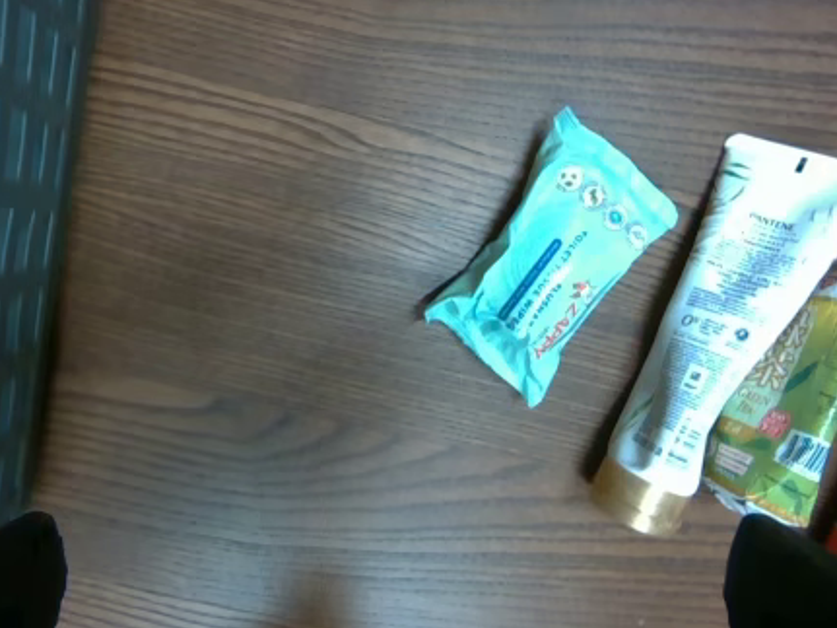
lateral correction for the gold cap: Right: 12.9 centimeters
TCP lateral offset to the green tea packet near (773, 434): Right: 19.6 centimeters
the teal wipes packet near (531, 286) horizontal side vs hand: Right
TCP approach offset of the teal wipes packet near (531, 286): 21.8 centimeters
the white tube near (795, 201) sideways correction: Right: 20.8 centimeters
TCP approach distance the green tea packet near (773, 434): 19.0 centimeters
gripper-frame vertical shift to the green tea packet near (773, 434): Down: 11.6 centimeters
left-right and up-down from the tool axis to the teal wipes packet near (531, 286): Right: 7.2 centimeters and down: 4.8 centimeters
